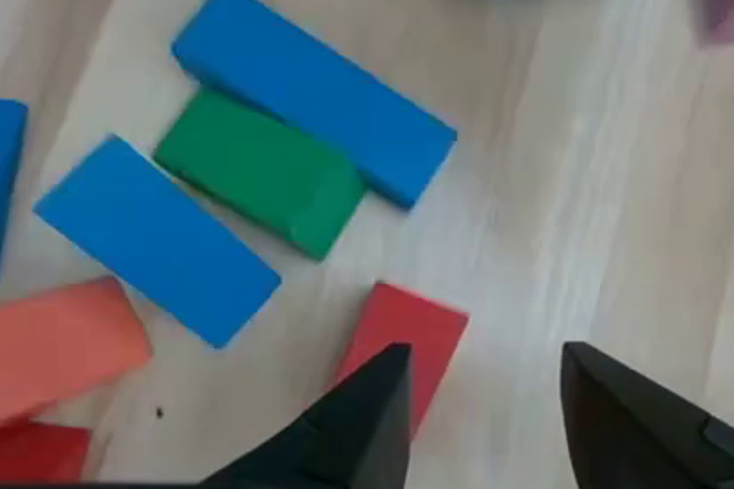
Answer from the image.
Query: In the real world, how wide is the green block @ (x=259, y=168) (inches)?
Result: Maybe 1.2 inches.
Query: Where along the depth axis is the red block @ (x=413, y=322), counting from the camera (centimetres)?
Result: About 16.9 centimetres from the camera.
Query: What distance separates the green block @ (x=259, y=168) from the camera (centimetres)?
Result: The camera is 17.5 centimetres from the green block @ (x=259, y=168).
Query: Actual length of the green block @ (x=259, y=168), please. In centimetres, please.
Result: I'd guess 6.2 centimetres.
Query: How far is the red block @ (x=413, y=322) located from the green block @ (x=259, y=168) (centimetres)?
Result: Just about 6.6 centimetres.
